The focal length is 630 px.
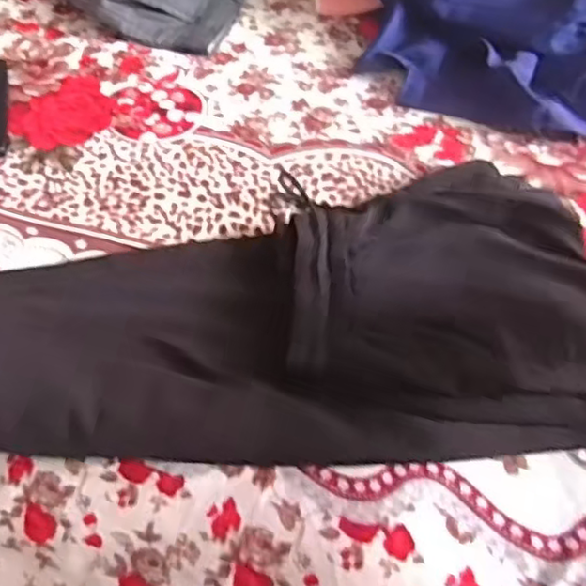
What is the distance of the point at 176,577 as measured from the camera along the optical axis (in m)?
0.431

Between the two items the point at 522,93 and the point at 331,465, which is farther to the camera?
the point at 522,93

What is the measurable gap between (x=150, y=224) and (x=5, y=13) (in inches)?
16.34

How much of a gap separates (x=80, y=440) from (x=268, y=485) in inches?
5.04

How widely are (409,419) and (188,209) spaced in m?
0.265

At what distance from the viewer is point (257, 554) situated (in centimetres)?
43.0

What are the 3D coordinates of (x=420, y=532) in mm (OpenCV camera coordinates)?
(74, 144, 438)

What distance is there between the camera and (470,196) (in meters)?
0.575

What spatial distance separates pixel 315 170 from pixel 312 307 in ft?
0.606

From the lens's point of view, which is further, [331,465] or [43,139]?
[43,139]

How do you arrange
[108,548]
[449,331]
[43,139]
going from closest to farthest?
[108,548] → [449,331] → [43,139]

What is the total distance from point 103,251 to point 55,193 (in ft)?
0.313

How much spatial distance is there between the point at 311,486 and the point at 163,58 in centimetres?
50.3

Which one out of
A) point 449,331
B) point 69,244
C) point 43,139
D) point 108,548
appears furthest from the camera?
point 43,139

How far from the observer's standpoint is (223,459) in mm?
445

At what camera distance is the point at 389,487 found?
448mm

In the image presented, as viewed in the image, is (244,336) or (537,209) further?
(537,209)

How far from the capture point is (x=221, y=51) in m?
0.717

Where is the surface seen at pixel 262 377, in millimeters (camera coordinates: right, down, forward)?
(-24, 56, 459)

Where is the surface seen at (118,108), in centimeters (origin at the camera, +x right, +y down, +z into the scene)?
(-19.0, -20.1, 64.9)

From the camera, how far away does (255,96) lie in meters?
0.677

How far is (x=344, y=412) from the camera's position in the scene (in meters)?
0.456

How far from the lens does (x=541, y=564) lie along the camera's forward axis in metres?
0.436
